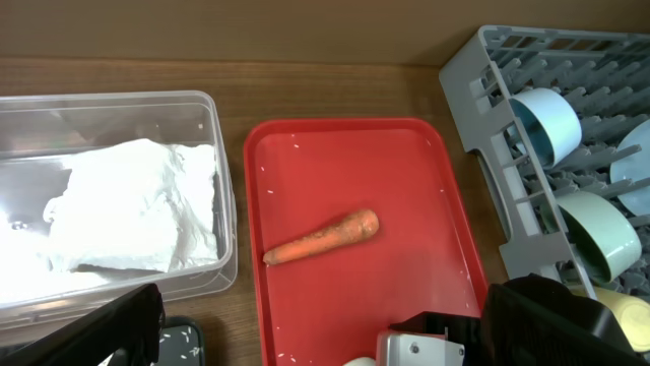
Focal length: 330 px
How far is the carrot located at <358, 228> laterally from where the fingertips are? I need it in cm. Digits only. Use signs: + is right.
3.9
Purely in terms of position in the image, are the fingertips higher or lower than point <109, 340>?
higher
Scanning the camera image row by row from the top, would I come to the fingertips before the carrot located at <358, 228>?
no
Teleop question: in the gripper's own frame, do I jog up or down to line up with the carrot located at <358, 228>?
down
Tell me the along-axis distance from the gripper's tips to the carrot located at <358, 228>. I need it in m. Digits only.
0.263
